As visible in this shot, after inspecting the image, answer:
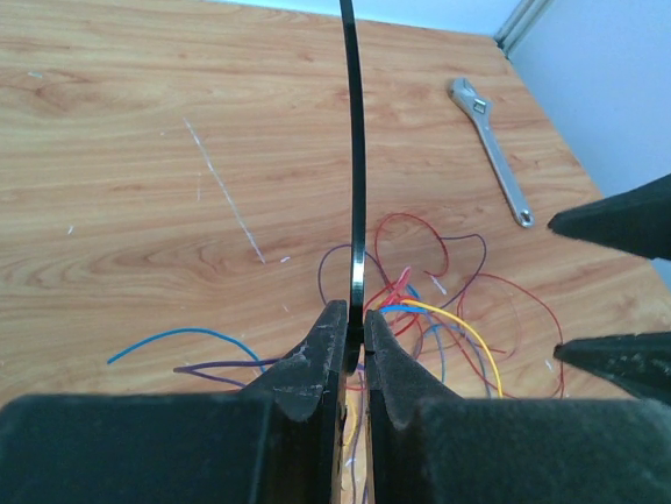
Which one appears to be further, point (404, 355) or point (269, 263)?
point (269, 263)

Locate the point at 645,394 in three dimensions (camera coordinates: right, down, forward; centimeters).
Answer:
(13.3, 6.1, 18.5)

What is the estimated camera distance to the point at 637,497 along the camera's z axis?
0.029 m

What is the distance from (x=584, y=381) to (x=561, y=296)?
9.9 centimetres

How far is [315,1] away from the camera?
2.039ft

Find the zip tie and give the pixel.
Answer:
[358, 151]

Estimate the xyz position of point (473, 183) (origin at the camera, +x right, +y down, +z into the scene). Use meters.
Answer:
(0.172, -0.085, 0.558)

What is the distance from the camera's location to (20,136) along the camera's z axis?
37.1 centimetres

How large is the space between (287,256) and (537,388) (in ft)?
0.896

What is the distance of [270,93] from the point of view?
1.651 feet

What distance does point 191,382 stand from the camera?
32.2cm

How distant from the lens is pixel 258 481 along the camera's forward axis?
0.104 feet

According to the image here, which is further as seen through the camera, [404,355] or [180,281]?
[180,281]

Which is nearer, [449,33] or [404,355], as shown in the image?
[404,355]

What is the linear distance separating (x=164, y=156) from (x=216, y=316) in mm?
158

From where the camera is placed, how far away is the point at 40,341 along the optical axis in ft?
0.989

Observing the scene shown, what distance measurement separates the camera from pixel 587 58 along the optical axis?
715mm

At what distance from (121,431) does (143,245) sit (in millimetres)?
355
